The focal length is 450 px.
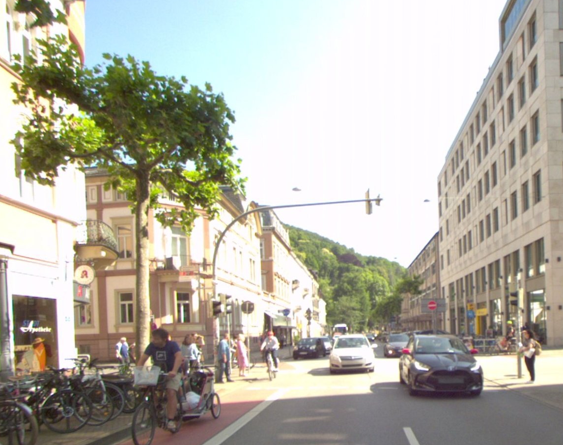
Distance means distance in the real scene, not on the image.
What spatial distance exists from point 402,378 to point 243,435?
21.9ft

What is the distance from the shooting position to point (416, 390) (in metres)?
10.1

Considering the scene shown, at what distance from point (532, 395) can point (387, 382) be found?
5028mm

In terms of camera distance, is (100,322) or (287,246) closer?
(100,322)

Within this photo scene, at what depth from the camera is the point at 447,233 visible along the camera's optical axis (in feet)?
208

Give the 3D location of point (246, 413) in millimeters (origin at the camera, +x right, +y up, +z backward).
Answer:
(-738, -4063, -9361)

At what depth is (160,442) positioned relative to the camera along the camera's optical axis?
7409mm

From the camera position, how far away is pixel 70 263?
1754 cm

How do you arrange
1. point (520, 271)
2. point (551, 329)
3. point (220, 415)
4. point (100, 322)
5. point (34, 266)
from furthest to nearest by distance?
point (520, 271), point (100, 322), point (551, 329), point (34, 266), point (220, 415)

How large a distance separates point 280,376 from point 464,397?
929 centimetres

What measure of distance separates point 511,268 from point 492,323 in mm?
7433

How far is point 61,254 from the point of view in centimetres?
1709

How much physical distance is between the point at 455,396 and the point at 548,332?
2259 centimetres

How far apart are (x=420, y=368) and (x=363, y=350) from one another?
604cm

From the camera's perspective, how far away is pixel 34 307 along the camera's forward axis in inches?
651

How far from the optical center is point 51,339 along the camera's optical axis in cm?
1621

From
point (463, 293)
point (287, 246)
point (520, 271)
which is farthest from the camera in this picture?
point (287, 246)

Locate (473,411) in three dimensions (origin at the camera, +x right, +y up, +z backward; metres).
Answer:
(3.95, -3.76, -8.09)

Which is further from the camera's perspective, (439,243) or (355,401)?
(439,243)

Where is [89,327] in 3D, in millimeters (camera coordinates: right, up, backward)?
(-11998, -6943, -31239)

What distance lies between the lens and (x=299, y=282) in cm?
7083

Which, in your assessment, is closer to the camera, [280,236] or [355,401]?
[355,401]

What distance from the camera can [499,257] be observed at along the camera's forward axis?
3909 cm
